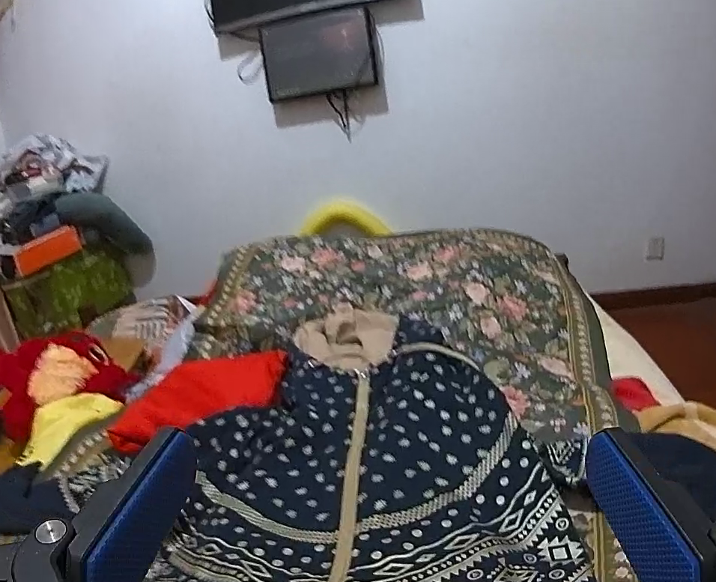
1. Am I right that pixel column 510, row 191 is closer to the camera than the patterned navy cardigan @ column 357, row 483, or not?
no
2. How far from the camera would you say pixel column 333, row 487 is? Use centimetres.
The distance from the camera to pixel column 333, row 487 is 42.5 cm.
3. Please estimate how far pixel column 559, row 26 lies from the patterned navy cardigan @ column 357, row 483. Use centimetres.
The patterned navy cardigan @ column 357, row 483 lies at a distance from pixel column 559, row 26 of about 163.5 cm.
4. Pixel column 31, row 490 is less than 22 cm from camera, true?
no
